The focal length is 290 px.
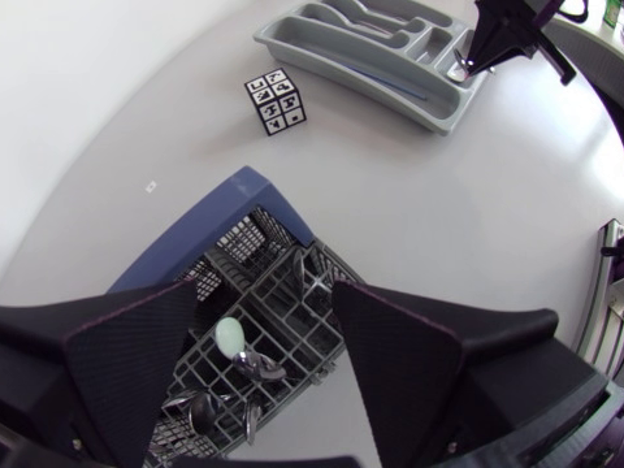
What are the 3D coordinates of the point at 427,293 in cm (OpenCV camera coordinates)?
(12.3, 6.3, 29.1)

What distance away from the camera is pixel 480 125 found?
0.353 meters

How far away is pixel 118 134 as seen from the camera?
469mm

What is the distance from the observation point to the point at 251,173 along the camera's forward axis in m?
0.124

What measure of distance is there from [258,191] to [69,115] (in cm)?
59.4

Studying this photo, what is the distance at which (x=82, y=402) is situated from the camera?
39 mm

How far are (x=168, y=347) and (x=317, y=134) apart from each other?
1.159 feet

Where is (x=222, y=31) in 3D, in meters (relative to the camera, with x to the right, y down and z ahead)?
(-0.192, -0.473, 0.548)

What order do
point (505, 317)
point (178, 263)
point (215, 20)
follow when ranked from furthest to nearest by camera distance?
point (215, 20) → point (178, 263) → point (505, 317)

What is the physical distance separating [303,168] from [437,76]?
9.26 inches

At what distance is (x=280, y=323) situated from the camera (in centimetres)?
18.6

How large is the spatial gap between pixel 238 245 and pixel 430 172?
0.798ft

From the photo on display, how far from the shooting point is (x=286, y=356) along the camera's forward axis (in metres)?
0.176

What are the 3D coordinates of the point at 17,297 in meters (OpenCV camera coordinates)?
(-0.591, 0.151, 0.367)

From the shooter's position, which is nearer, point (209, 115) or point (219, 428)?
point (219, 428)

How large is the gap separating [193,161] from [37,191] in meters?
0.407

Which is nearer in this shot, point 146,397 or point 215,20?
point 146,397

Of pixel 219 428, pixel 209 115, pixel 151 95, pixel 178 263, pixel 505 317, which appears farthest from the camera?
pixel 151 95

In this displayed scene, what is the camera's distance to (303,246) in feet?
0.644

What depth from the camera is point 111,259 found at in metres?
0.363

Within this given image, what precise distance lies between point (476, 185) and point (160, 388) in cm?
37.0

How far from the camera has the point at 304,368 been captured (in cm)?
17.3

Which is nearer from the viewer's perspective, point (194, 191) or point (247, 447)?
point (247, 447)
